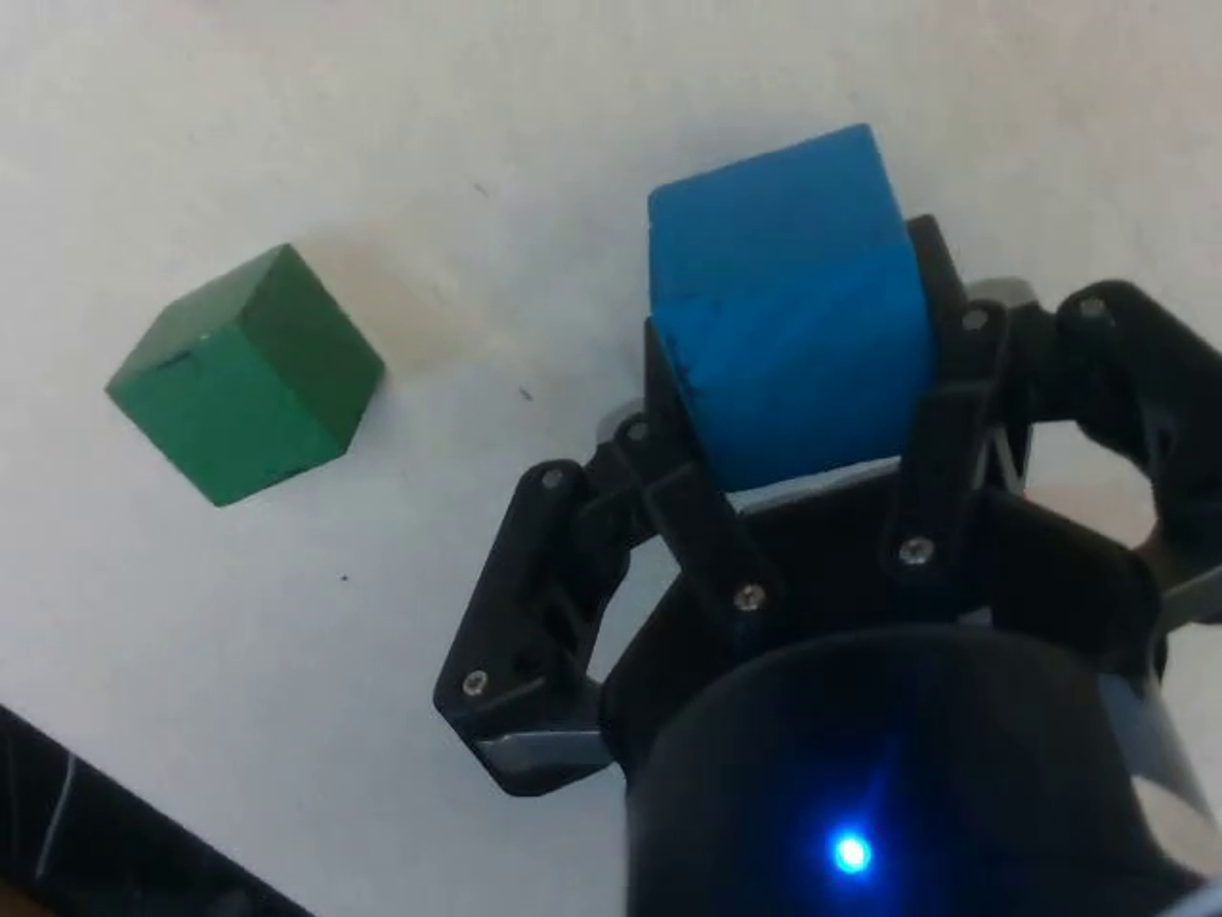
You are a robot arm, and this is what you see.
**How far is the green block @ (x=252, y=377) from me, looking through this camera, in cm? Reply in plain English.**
The z-distance from the camera to the green block @ (x=252, y=377) is 32.1 cm.

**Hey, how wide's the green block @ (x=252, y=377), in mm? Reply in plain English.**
Width-wise, the green block @ (x=252, y=377) comes in at 67 mm.

